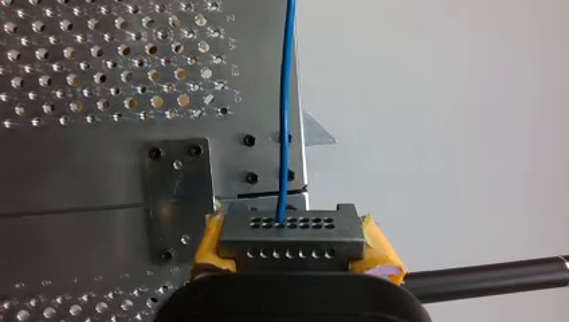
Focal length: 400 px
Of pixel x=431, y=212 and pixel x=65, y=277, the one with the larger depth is pixel x=431, y=212.
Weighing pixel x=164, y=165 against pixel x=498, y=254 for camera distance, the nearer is pixel x=164, y=165.
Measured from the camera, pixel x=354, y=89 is 35 cm away.
